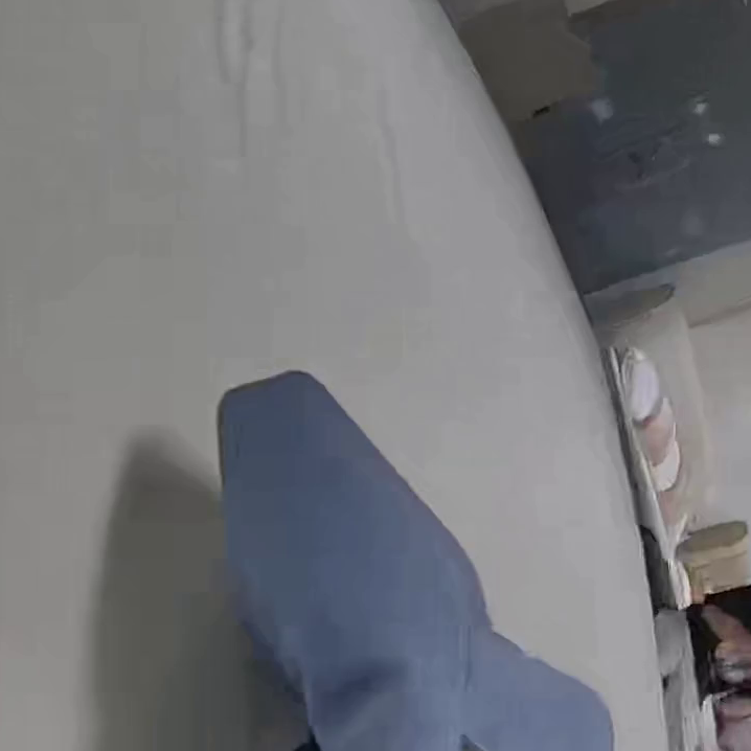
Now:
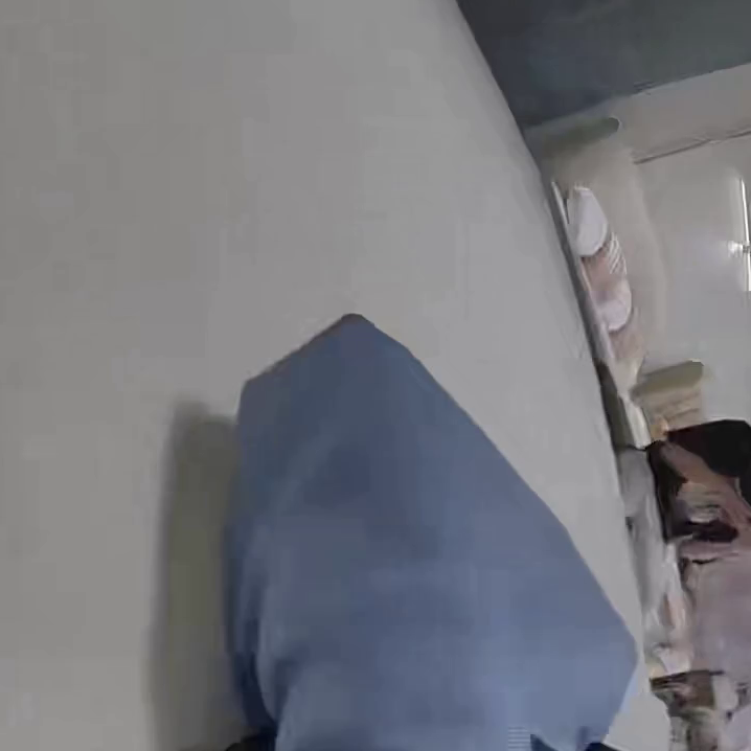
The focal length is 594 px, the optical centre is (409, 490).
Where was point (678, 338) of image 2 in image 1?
[725, 501]
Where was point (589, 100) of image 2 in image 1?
[648, 267]
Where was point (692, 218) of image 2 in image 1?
[741, 381]
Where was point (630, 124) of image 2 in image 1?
[685, 290]
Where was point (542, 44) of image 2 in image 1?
[606, 213]
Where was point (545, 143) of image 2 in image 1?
[603, 307]
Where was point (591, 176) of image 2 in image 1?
[646, 340]
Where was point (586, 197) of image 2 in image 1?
[640, 360]
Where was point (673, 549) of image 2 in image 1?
[708, 706]
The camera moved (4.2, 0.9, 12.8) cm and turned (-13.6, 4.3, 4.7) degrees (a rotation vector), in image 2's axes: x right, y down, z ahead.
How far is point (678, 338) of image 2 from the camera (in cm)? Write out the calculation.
Match in image 1: (725, 501)
Lens distortion: too large to triangulate
Depth ≈ 414.3 cm
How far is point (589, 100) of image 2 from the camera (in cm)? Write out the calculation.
Match in image 1: (648, 267)
Lens distortion: too large to triangulate
Depth ≈ 254.0 cm
